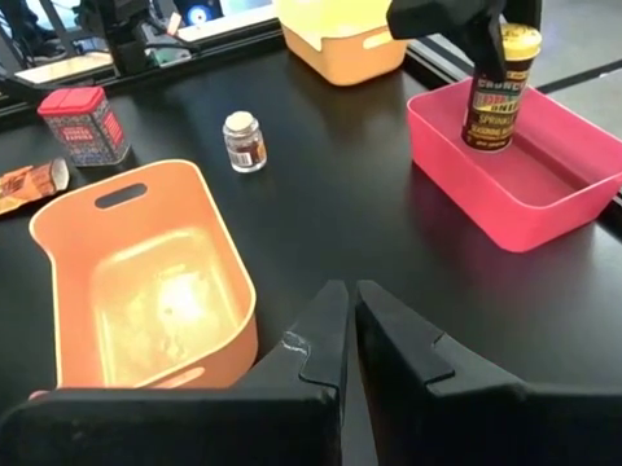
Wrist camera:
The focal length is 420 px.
tcp to the yellow-lidded dark jar @ column 500, row 89 along the approach axis, how far
Give it in inches. Number only.
11.4
what in-plane offset gets the end effector aligned with the yellow-lidded dark jar @ column 500, row 89 in the wrist cam view
Give it in inches. Number only. Use signs: + is right and up.
[5.8, 1.7]
